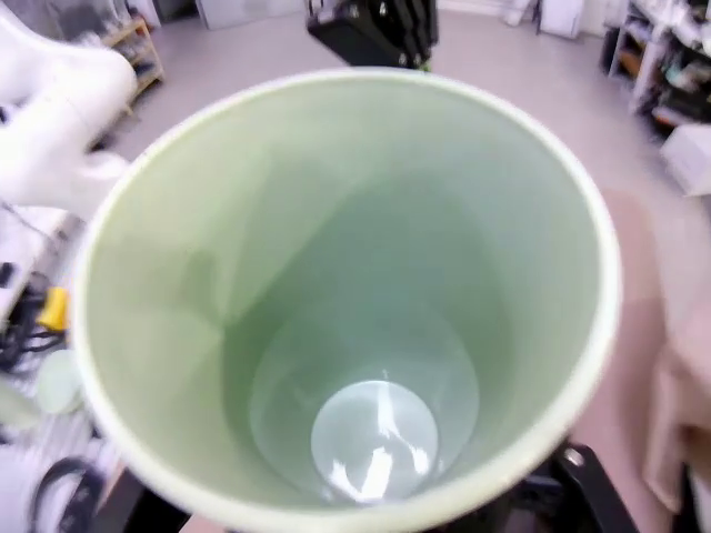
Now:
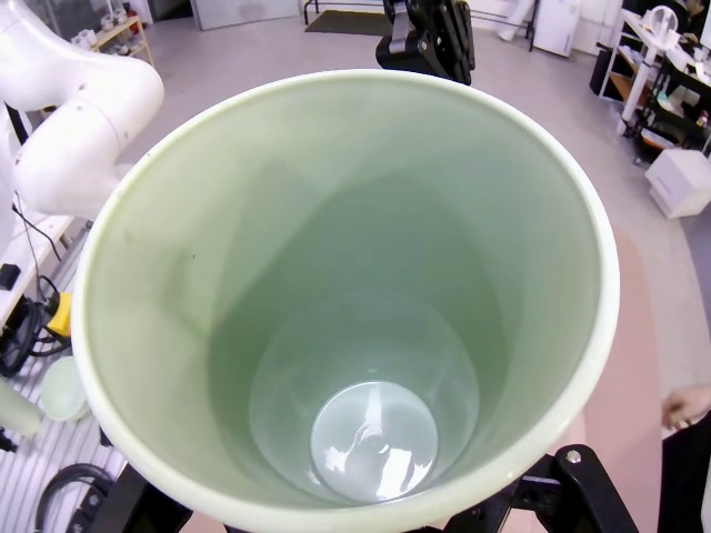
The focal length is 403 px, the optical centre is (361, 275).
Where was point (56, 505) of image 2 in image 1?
[49, 498]
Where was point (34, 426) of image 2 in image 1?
[33, 421]
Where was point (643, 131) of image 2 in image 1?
[655, 110]
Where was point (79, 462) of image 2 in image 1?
[72, 454]
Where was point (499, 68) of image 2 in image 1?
[506, 52]
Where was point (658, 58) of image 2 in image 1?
[664, 35]
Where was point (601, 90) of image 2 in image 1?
[610, 70]
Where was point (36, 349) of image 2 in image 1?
[34, 344]
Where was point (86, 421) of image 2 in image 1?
[79, 414]
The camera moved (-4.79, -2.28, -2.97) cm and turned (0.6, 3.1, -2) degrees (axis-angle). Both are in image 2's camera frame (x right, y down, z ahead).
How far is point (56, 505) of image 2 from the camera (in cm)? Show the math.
In image 1: (49, 498)
Lens distortion: too large to triangulate
Depth by eye ≈ 44.2 cm
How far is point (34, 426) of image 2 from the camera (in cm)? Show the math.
In image 1: (33, 421)
Lens distortion: too large to triangulate
Depth by eye ≈ 50.6 cm
